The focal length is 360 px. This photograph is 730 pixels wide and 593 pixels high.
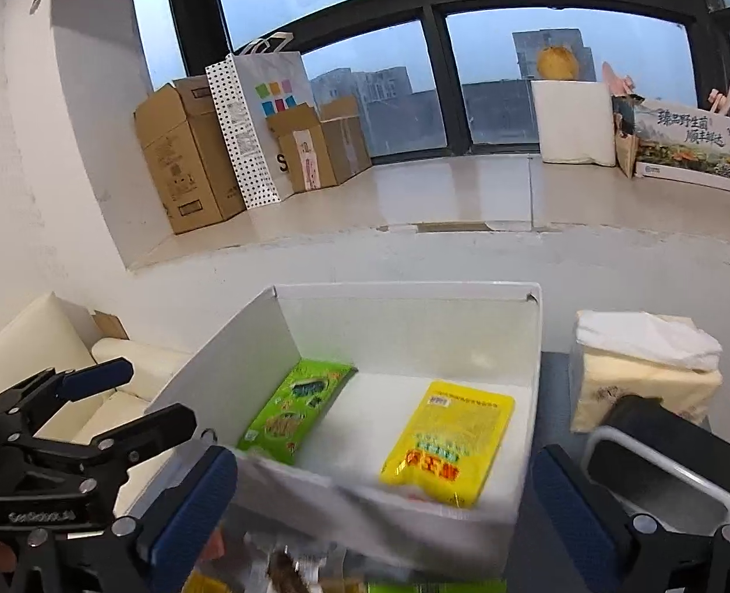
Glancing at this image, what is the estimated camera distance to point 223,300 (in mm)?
662

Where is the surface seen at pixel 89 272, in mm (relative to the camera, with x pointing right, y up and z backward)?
(-880, 113, -898)

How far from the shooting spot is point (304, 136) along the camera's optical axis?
757 mm

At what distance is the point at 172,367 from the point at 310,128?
64.4 cm

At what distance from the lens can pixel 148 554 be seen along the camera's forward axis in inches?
2.04

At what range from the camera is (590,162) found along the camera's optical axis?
1.919 ft

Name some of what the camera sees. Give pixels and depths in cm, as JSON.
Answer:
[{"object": "tissue pack", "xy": [644, 374], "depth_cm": 20.6}]

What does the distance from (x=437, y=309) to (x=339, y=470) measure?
172 millimetres

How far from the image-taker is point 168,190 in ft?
2.722

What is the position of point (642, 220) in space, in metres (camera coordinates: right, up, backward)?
(0.328, 0.105, -0.329)

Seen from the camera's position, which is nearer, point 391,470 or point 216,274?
point 391,470

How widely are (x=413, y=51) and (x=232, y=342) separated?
0.867 m

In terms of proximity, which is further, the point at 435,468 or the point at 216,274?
the point at 216,274

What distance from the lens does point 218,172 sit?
0.776m

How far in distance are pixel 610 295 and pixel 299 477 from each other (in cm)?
39.3

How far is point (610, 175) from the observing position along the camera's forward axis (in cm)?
51.6

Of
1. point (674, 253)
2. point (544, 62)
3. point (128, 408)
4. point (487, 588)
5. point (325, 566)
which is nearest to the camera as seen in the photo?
point (487, 588)

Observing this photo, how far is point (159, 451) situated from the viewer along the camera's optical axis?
0.127 m
